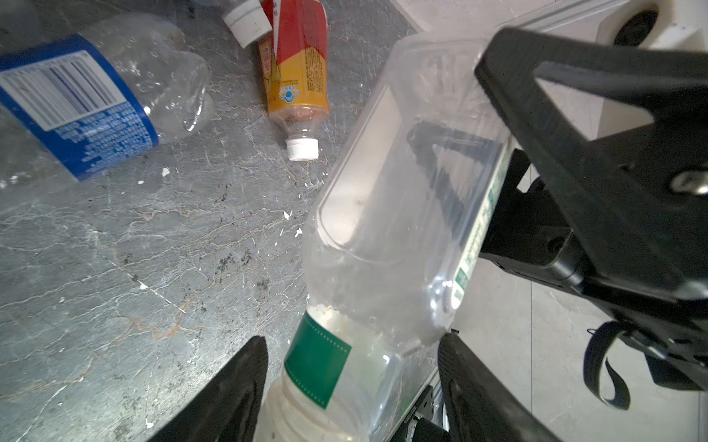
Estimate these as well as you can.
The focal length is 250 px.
- What's the depth of the spot at pixel (285,339) in this frame in mm? Just the number.
= 266
- From the viewpoint of this shot, is the spot at pixel (603,333) under 90 mm away? Answer yes or no.
= No.
- How far back from the lens is the spot at pixel (517,112) in mm? Just the number.
= 75
